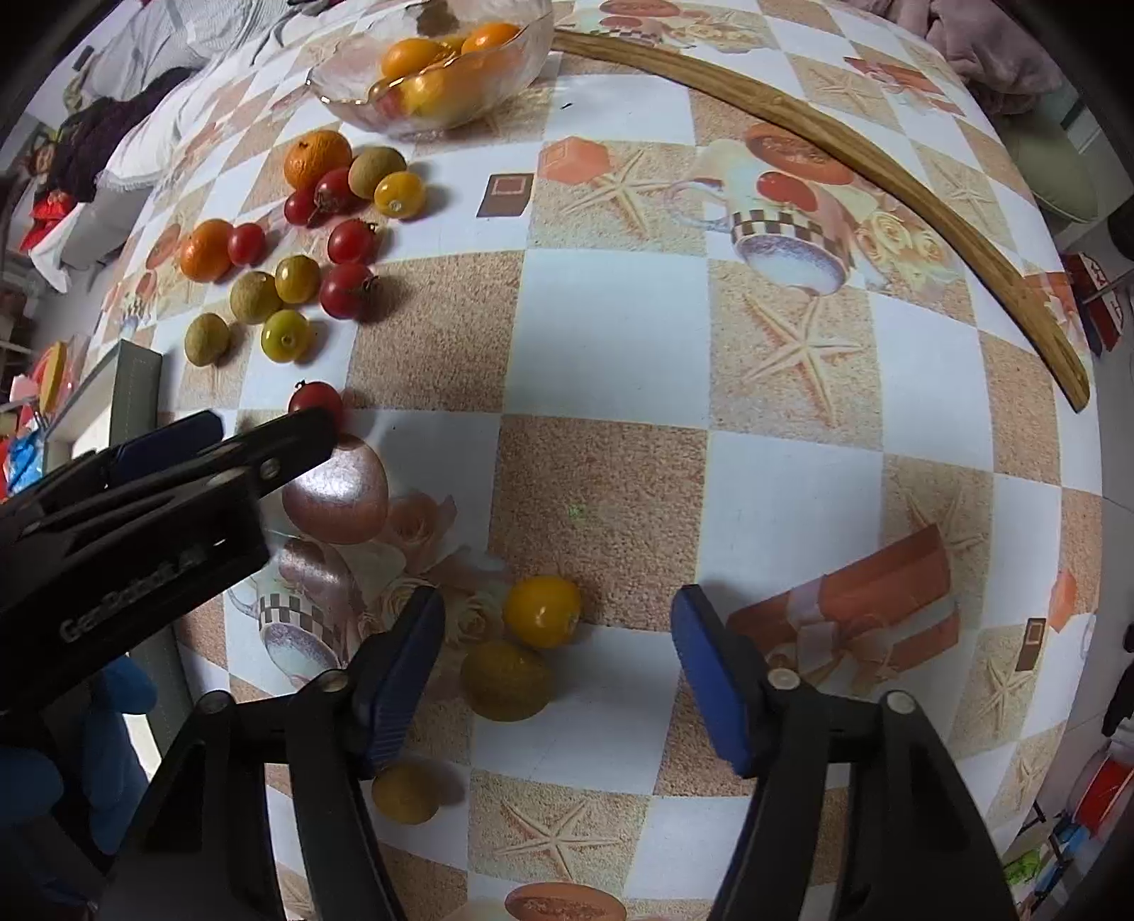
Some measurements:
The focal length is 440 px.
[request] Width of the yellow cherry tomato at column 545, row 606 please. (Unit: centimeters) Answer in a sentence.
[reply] The real width of the yellow cherry tomato at column 545, row 606 is roughly 2.1 centimeters.
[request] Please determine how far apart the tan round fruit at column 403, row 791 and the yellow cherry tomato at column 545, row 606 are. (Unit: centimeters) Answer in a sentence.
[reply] The tan round fruit at column 403, row 791 and the yellow cherry tomato at column 545, row 606 sit about 8.9 centimeters from each other.
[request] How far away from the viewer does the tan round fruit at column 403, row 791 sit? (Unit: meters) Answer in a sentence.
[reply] The tan round fruit at column 403, row 791 is at a depth of 0.118 meters.
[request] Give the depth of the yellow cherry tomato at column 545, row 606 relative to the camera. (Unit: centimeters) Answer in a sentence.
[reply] Relative to the camera, the yellow cherry tomato at column 545, row 606 sits at a depth of 11.9 centimeters.
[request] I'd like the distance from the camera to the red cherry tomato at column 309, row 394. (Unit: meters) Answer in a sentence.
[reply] The range from the camera to the red cherry tomato at column 309, row 394 is 0.135 meters.
